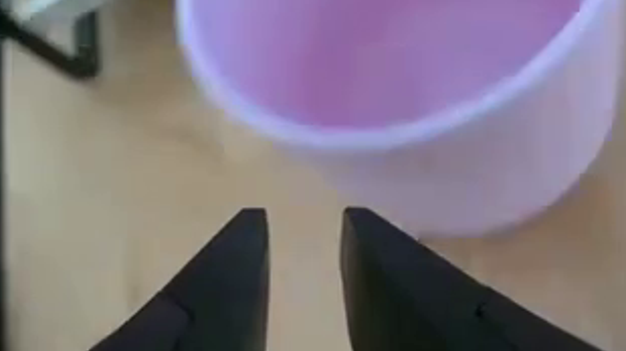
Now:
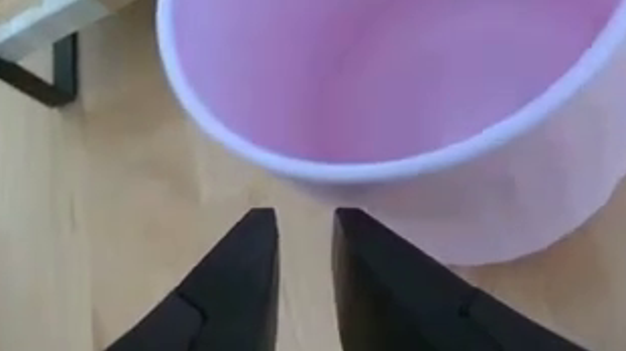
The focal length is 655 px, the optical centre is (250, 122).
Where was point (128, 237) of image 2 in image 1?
[157, 200]
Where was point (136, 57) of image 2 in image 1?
[155, 32]
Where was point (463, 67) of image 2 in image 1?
[478, 19]
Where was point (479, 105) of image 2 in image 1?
[495, 52]
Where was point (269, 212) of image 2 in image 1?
on the gripper
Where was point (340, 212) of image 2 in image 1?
on the gripper
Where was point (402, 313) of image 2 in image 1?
on the gripper
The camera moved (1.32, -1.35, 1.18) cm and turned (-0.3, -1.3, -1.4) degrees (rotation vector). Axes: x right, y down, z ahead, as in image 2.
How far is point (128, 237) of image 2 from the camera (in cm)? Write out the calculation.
Same point in image 1: (157, 200)
Lens distortion: small
Without the rotation = (157, 200) rotated by (0.3, 1.3, 1.4) degrees = (170, 194)
Parallax in y = 194 − 237 = -43 px
Pixels from centre = 194 − 122 = 72 px
Depth = (focal length × move down − pixels from centre × move ahead) / parallax = (655 × (-1.35) − 72 × 1.18) / (-43) = (-884.25 − 84.96) / (-43) = -969.21 / (-43) = 22.5 cm
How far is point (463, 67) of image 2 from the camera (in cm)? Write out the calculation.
Same point in image 1: (478, 19)
Lens distortion: small
Without the rotation = (478, 19) rotated by (0.3, 1.3, 1.4) degrees = (498, 20)
Parallax in y = 20 − 67 = -47 px
Pixels from centre = 20 − 122 = -102 px
Depth = (focal length × move down − pixels from centre × move ahead) / parallax = (655 × (-1.35) − (-102) × 1.18) / (-47) = (-884.25 − (-120.36)) / (-47) = -763.89 / (-47) = 16.3 cm
